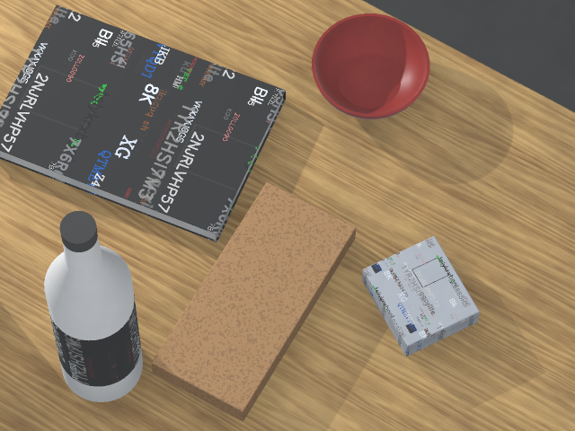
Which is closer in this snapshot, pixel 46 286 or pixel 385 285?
pixel 46 286

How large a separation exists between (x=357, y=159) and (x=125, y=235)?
0.784ft

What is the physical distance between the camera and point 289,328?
2160mm

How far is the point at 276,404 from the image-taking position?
2156 millimetres

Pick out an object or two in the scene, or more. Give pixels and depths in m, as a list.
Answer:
- bowl [370,65]: 2.307 m
- box [420,295]: 2.175 m

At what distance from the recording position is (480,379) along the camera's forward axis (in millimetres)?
2168

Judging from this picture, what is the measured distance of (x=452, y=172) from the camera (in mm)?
2261

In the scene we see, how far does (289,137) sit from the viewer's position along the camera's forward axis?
2.277 meters

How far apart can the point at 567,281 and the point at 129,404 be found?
43.2 centimetres

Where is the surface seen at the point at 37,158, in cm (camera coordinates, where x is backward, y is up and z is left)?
(-224.3, 5.5, 24.2)

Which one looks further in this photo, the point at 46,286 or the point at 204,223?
the point at 204,223

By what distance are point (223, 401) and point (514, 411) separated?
271 millimetres

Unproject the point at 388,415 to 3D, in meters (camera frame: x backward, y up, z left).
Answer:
(-2.152, -0.186, -0.094)

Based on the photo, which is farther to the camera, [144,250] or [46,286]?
[144,250]

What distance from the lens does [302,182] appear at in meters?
2.255

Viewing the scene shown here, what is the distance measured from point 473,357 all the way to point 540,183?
19.7cm

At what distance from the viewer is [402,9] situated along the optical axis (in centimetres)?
317.9

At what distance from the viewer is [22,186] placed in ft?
7.388
